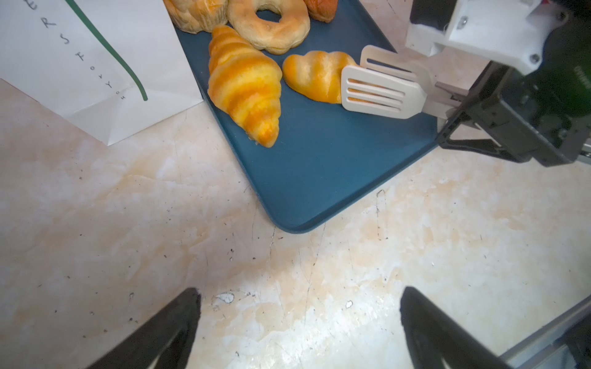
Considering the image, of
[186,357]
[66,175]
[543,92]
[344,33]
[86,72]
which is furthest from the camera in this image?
[344,33]

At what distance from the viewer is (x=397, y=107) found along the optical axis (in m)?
0.23

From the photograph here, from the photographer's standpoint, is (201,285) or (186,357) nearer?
(186,357)

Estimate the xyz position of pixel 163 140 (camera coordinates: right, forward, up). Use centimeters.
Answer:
(-15.3, 23.2, 4.4)

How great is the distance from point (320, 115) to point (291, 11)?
13.1cm

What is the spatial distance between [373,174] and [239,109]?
17.1 centimetres

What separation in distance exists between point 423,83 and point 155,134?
0.30 m

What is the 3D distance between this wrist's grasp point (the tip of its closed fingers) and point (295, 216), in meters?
0.14

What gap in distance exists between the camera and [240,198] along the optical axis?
0.23 meters

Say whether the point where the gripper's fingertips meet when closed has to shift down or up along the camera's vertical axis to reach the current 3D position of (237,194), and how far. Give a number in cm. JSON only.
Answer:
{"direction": "up", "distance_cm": 3.8}

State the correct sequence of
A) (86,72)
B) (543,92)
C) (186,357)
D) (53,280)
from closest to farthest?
(186,357), (543,92), (86,72), (53,280)

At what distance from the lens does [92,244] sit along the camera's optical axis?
196mm

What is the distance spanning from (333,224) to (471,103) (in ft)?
0.52

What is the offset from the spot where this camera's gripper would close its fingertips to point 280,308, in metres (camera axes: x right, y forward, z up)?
(-0.018, 0.114, -0.067)

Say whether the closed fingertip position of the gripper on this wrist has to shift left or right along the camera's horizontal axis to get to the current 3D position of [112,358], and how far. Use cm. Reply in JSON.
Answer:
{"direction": "left", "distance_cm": 5.5}

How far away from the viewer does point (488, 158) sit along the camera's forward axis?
0.982 feet

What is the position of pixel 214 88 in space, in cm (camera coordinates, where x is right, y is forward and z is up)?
(-9.0, 21.8, 9.2)

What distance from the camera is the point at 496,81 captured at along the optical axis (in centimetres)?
15.2

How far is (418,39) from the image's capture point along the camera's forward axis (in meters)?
0.17

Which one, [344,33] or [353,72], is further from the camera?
[344,33]

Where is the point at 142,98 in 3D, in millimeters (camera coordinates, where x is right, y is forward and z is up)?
(-152, 200, 75)

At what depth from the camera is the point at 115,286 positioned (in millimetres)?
191

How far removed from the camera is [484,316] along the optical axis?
0.24m

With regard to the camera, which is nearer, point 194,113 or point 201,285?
point 201,285

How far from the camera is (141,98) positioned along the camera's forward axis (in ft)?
0.65

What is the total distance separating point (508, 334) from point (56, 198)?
0.50 metres

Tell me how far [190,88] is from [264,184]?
0.12 metres
